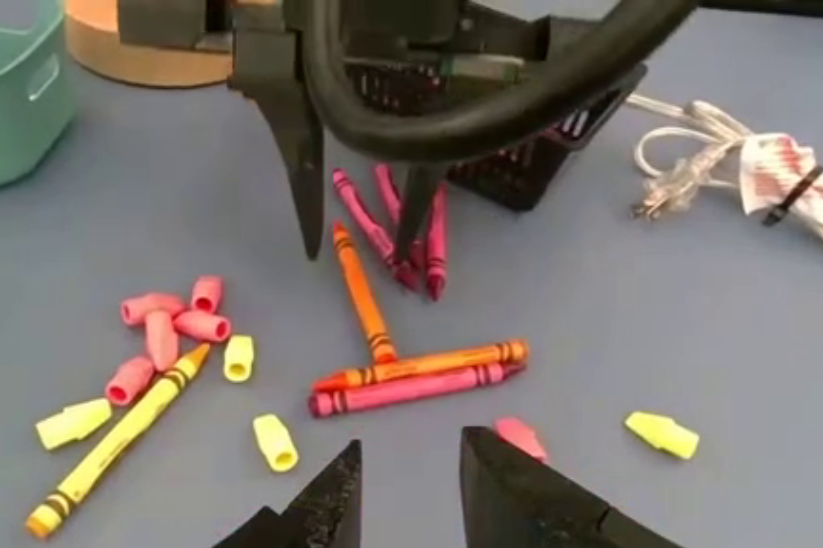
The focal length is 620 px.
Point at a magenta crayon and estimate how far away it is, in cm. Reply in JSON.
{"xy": [364, 398], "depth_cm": 23.6}
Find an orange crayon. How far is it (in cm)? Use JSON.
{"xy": [381, 349], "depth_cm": 25.1}
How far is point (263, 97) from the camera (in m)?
0.221
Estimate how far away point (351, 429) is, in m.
0.234
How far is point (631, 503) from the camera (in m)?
0.224
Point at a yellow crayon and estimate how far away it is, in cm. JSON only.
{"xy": [48, 516], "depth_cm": 19.4}
